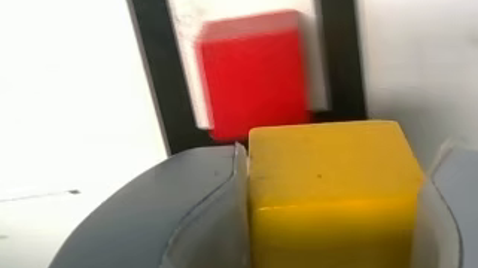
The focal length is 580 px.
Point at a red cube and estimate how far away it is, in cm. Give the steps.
Location: (252, 57)
Edge pixels: (203, 84), (304, 68)
Span in the image = √((304 - 203)² + (84 - 68)²) = 102 px
Real span ≈ 4.0 cm
Depth = focal length × real span / span in the image = 580 × 4.0 / 102 = 22.7 cm
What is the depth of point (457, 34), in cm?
25.0
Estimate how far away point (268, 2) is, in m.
0.249
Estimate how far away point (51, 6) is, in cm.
25.4
